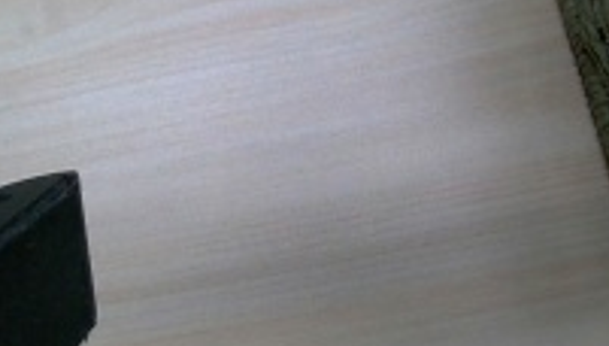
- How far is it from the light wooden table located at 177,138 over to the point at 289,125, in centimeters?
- 3.3 cm
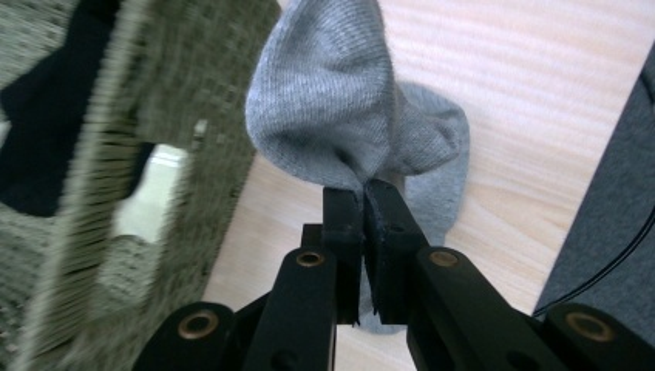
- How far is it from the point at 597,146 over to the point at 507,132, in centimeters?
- 4.7 cm
